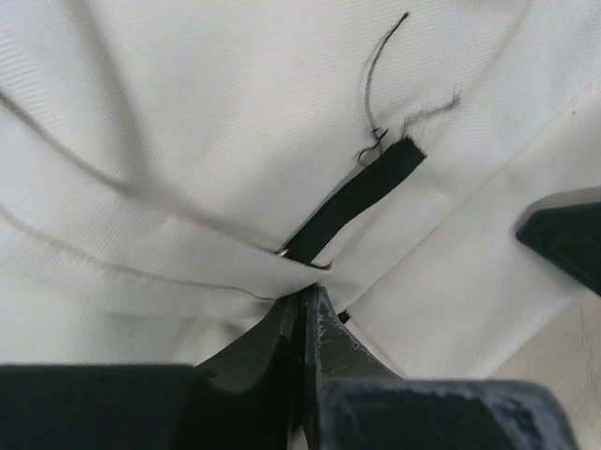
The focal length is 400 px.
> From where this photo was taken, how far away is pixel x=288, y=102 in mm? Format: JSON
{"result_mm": 101}
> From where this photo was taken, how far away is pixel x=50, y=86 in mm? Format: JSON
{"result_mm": 89}
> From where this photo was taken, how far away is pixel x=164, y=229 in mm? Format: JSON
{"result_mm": 106}
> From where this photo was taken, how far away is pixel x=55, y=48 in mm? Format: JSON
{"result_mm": 86}
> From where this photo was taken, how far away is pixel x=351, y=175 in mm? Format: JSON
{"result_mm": 117}
